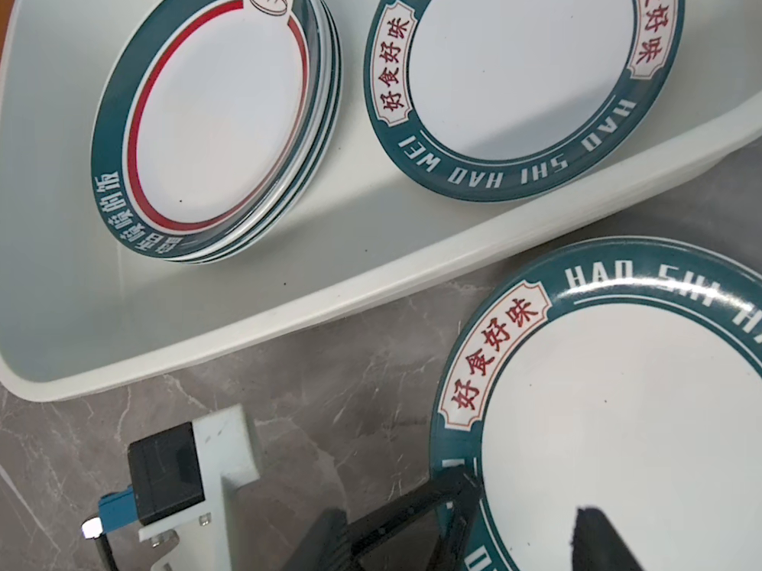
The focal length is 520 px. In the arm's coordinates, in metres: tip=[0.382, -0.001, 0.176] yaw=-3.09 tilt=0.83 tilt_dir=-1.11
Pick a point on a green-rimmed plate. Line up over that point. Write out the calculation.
Green-rimmed plate: pixel (655, 433)
Going straight down, the gripper lands at: (592, 450)
Error right in the image ≈ 0.027 m
Error up in the image ≈ 0.008 m
Image right, in the arm's axes = (cos(yaw), sin(yaw)) = (cos(-3.09), sin(-3.09)) = (-0.999, -0.052)
Image up, in the arm's axes = (-sin(yaw), cos(yaw)) = (0.052, -0.999)
Move = error right × image right + error up × image up = 0.027 × (-0.999, -0.052) + 0.008 × (0.052, -0.999) = (-0.027, -0.009) m
Target = tip + move = (0.382, -0.001) + (-0.027, -0.009) = (0.355, -0.010) m
Length of the move = √((-0.027)² + (-0.009)²) = 0.028 m
Lined up before moving (within 0.02 m)? 0.028 ≥ 0.02, so no
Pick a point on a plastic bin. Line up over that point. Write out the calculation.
Plastic bin: pixel (3, 273)
Going straight down, the gripper lands at: (592, 450)
Error right in the image ≈ -0.328 m
Error up in the image ≈ 0.091 m
Image right, in the arm's axes = (cos(yaw), sin(yaw)) = (cos(-3.09), sin(-3.09)) = (-0.999, -0.052)
Image up, in the arm's axes = (-sin(yaw), cos(yaw)) = (0.052, -0.999)
Move = error right × image right + error up × image up = -0.328 × (-0.999, -0.052) + 0.091 × (0.052, -0.999) = (0.332, -0.074) m
Target = tip + move = (0.382, -0.001) + (0.332, -0.074) = (0.714, -0.075) m
Length of the move = √(0.332² + (-0.074)²) = 0.340 m
Lined up before moving (within 0.02 m)? 0.340 ≥ 0.02, so no
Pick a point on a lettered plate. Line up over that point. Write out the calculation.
Lettered plate: pixel (523, 34)
Going straight down, the gripper lands at: (592, 450)
Error right in the image ≈ -0.022 m
Error up in the image ≈ 0.207 m
Image right, in the arm's axes = (cos(yaw), sin(yaw)) = (cos(-3.09), sin(-3.09)) = (-0.999, -0.052)
Image up, in the arm's axes = (-sin(yaw), cos(yaw)) = (0.052, -0.999)
Move = error right × image right + error up × image up = -0.022 × (-0.999, -0.052) + 0.207 × (0.052, -0.999) = (0.033, -0.206) m
Target = tip + move = (0.382, -0.001) + (0.033, -0.206) = (0.415, -0.207) m
Length of the move = √(0.033² + (-0.206)²) = 0.209 m
Lined up before moving (within 0.02 m)? 0.209 ≥ 0.02, so no
